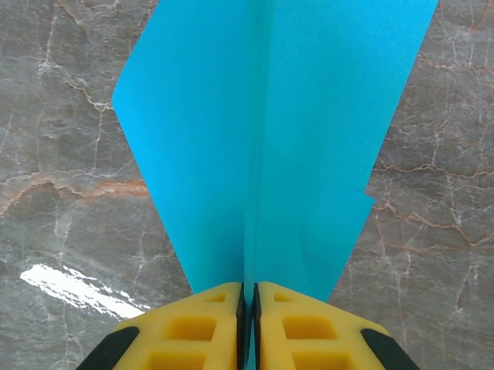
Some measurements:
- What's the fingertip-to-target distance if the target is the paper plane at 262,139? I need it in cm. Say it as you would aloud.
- Five centimetres.
